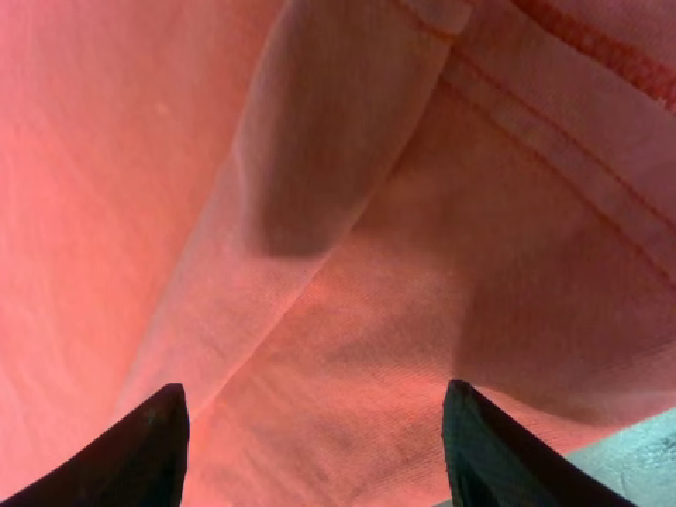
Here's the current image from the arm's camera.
* **estimated 3D distance, the spot at pixel (130, 182) to the spot at pixel (454, 47) (cm):** 13
* **Euclidean distance the spot at pixel (666, 472) to the spot at pixel (489, 176) (cm):** 8
* **the spot at pixel (630, 268) depth estimate (cm):** 9
* **the spot at pixel (454, 47) distance to camera (cm):** 9
